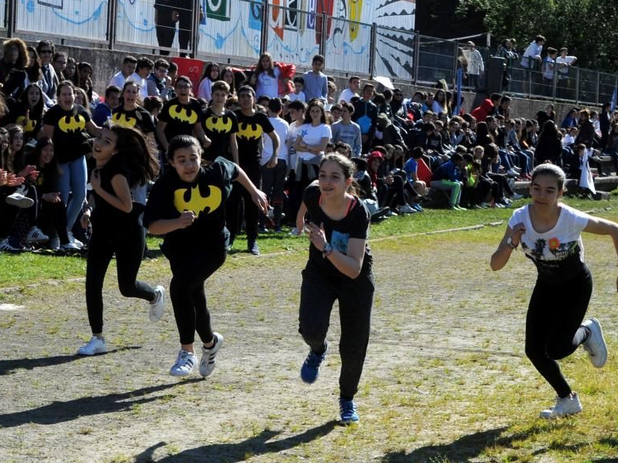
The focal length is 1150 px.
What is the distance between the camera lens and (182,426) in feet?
21.7

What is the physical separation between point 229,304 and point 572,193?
19.6m

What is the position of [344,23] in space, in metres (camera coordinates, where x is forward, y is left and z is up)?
(24.64, -0.77, 4.48)

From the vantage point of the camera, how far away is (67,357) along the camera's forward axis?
846 centimetres

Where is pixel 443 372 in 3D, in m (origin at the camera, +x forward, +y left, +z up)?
(8.28, -0.97, -1.02)

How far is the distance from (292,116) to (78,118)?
4.85 m

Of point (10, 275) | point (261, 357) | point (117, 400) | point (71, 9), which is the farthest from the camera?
point (71, 9)

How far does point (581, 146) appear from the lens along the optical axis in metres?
28.4

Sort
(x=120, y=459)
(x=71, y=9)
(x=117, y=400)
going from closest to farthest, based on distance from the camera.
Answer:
(x=120, y=459) → (x=117, y=400) → (x=71, y=9)

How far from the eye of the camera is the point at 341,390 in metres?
6.82

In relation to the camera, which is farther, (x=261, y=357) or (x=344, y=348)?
(x=261, y=357)

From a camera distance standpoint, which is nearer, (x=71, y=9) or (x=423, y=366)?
(x=423, y=366)

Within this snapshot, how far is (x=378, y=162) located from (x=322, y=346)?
13.0m

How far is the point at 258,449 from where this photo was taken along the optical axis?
6.20m

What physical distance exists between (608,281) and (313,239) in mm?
8014

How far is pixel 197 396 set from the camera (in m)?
7.36

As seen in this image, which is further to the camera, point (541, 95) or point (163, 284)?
point (541, 95)

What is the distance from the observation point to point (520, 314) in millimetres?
11028

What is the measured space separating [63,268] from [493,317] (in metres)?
4.74

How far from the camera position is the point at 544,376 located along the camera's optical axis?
7030 millimetres

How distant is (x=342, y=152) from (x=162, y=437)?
26.2 ft

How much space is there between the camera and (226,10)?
68.4ft

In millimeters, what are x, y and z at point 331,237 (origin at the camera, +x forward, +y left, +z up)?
(6623, -128, -34)
